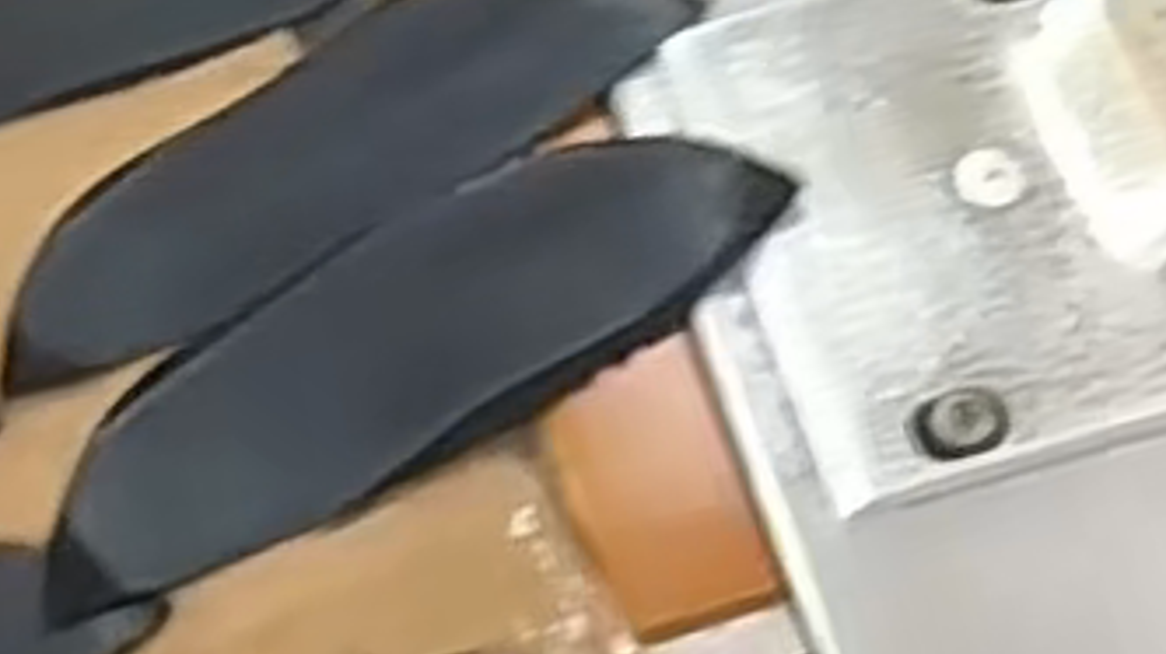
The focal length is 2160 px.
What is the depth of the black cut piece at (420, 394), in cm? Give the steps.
Edges: (49, 587), (797, 187)
Physical span ≈ 15.5 cm
Span in the image = √((797 − 49)² + (587 − 187)²) = 848 px
Depth = focal length × physical span ÷ span in the image = 2160 × 15.5 ÷ 848 = 39.5 cm
